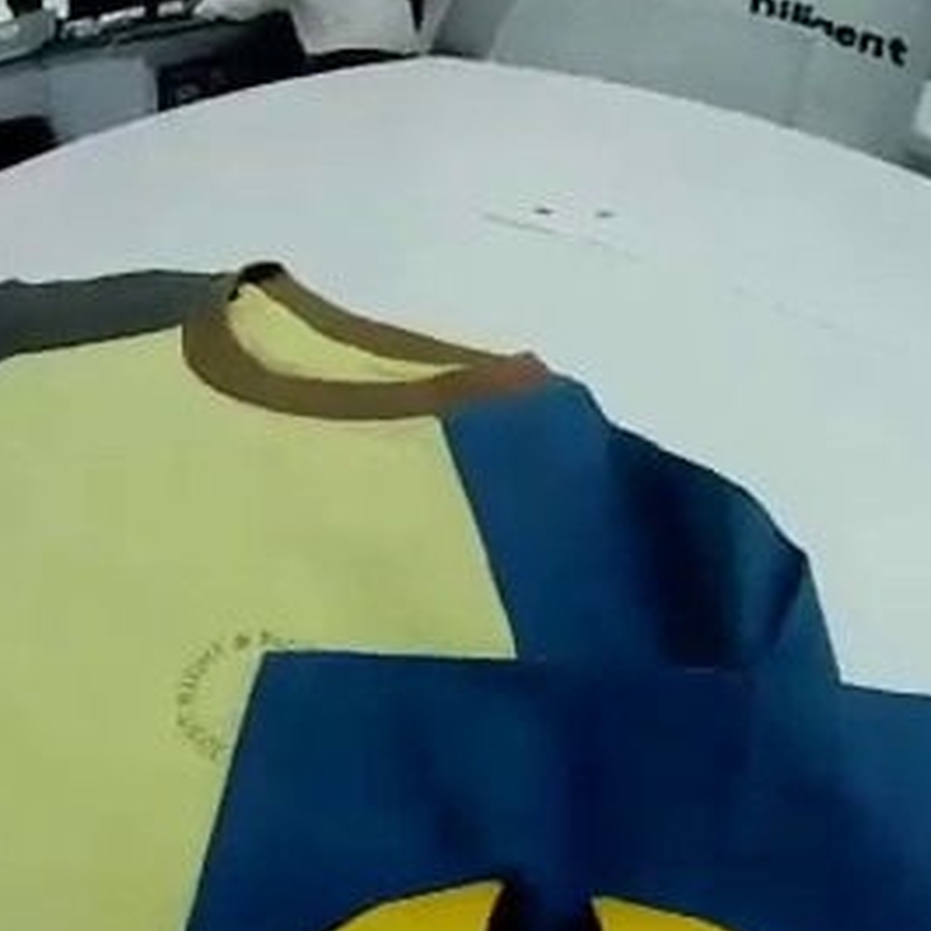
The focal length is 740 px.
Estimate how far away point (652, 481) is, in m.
0.184
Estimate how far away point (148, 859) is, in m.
0.116
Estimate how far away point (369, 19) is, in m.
1.557
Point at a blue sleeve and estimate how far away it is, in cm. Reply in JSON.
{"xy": [624, 551], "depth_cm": 17.5}
